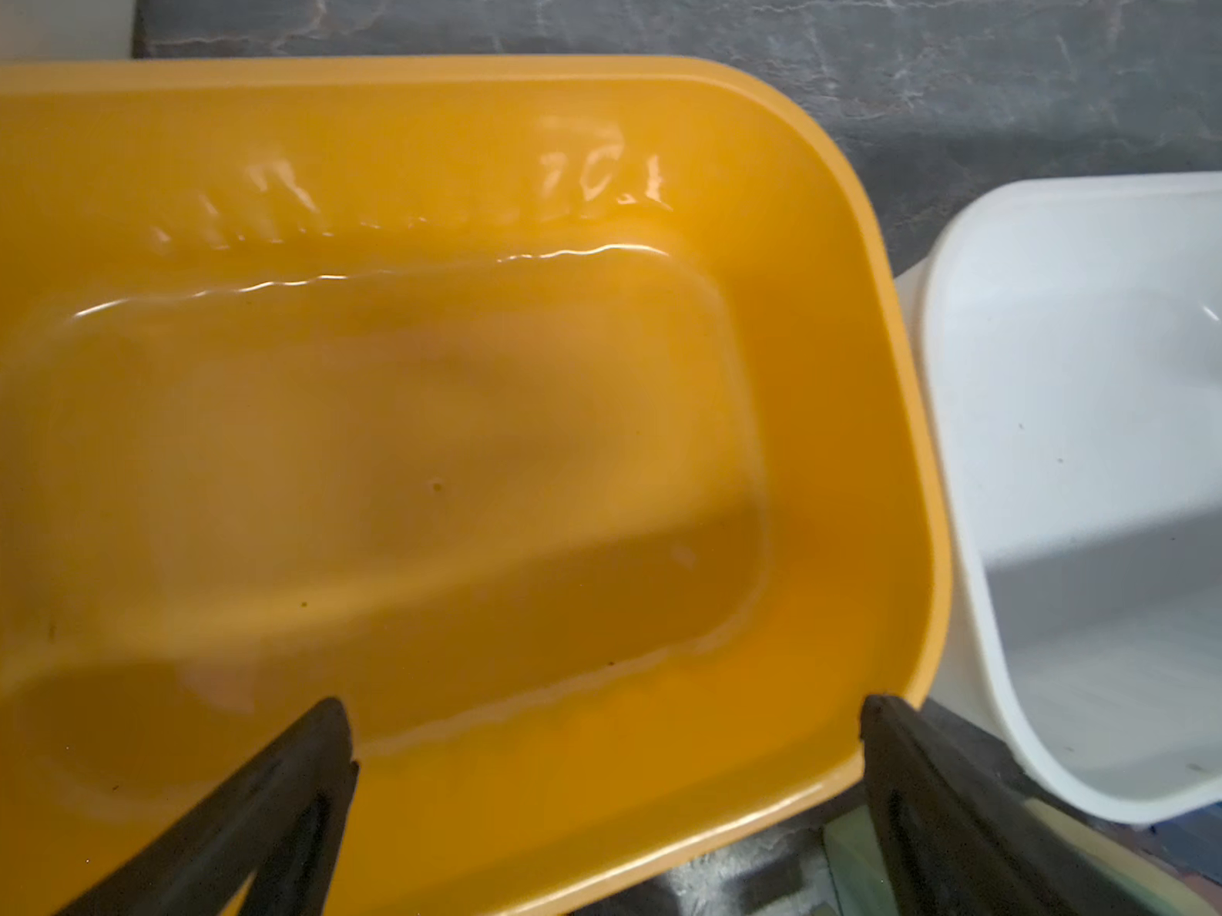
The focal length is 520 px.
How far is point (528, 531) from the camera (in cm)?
16.6
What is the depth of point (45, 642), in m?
0.14
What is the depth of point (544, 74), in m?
0.12
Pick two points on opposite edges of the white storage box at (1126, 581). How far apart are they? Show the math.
Physical size ~ 16.9 cm
Opposite edges: (1114, 179), (1134, 822)
Size in pixels = sqrt((1134 - 1114)**2 + (822 - 179)**2) = 643 px
